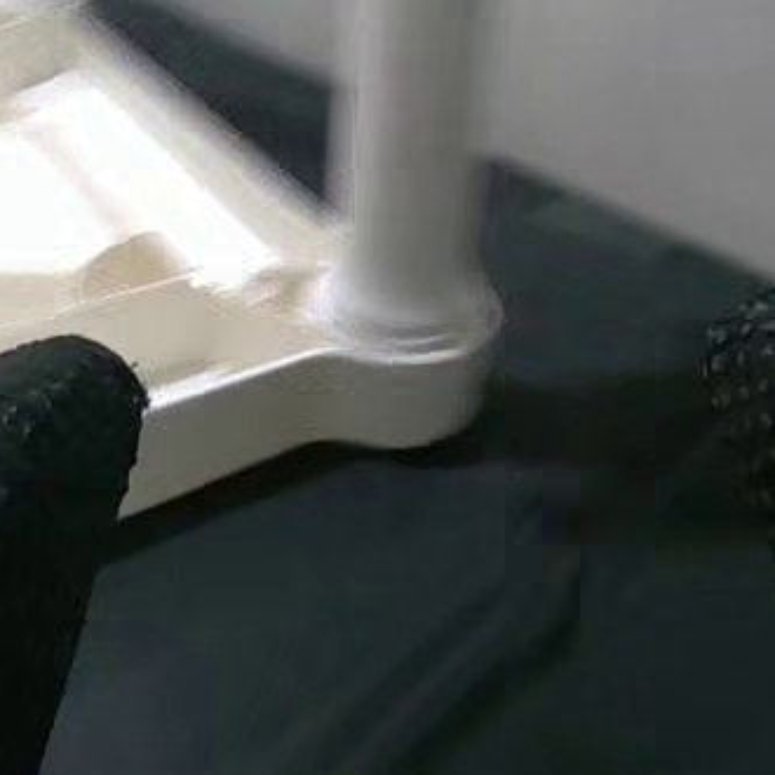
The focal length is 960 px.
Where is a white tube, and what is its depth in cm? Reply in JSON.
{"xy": [398, 299], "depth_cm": 34.3}
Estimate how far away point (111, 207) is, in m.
0.437
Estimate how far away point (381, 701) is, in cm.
26.7
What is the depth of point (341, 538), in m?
0.314
